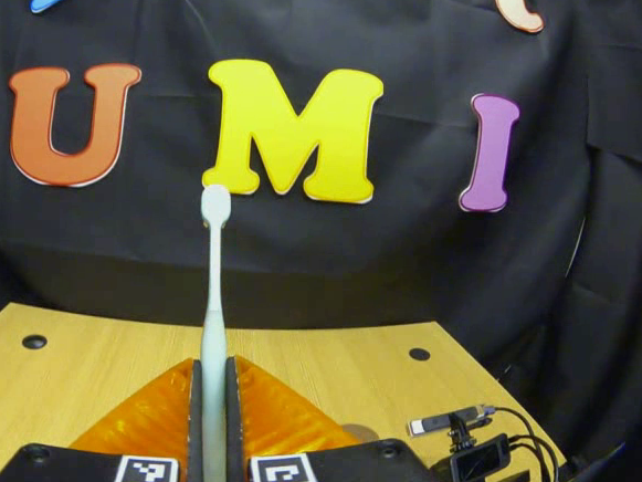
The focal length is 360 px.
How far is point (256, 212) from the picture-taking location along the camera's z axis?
0.68m

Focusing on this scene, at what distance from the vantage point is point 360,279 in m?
0.79

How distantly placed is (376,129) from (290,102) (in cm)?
18.5

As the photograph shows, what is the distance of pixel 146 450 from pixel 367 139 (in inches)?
27.48

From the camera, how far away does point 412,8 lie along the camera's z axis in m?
0.63

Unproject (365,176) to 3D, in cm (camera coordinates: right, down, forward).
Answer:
(9.5, -14.6, 71.1)

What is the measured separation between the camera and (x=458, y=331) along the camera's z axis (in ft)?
2.98

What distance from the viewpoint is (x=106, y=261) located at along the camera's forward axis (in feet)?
2.00

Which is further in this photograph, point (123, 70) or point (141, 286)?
point (141, 286)

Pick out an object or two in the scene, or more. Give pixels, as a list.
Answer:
- pale toothbrush [213, 278]

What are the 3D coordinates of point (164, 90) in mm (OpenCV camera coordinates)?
(-281, -328, 563)

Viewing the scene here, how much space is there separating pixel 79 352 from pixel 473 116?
993 mm

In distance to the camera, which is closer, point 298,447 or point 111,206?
point 298,447

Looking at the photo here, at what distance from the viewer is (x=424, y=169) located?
2.405 ft

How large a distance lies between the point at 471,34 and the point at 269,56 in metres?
0.52

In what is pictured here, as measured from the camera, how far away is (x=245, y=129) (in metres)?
0.63

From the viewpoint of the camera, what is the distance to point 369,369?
0.67m

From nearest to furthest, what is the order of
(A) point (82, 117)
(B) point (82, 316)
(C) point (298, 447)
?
1. (C) point (298, 447)
2. (A) point (82, 117)
3. (B) point (82, 316)
